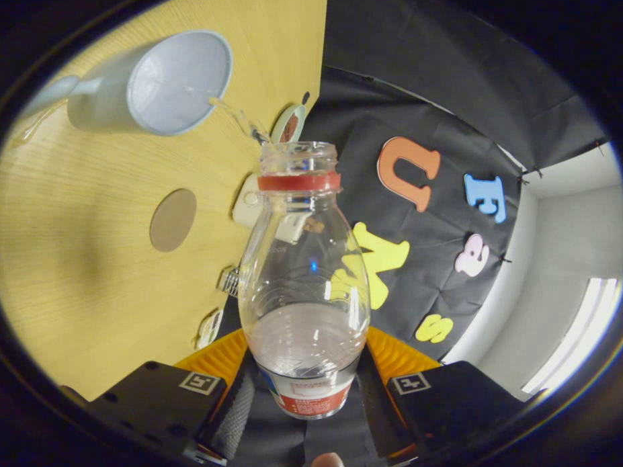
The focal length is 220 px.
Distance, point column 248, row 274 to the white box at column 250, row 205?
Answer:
It comes to 15.0 inches.
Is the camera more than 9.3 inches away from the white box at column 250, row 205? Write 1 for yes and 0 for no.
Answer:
1
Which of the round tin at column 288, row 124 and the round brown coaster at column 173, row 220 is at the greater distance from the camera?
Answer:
The round tin, I'd say.
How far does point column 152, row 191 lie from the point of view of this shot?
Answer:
8.3 inches from the camera.
